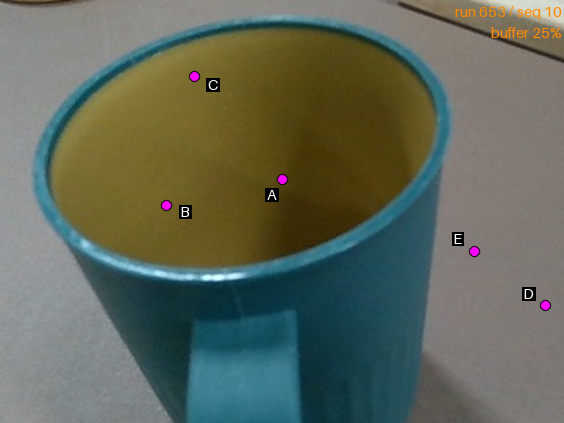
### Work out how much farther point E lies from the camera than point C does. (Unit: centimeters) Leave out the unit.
6.5

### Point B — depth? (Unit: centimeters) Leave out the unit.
16.7

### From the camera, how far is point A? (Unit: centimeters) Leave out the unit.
17.9

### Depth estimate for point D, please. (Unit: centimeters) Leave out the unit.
20.2

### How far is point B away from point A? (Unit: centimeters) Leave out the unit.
3.3

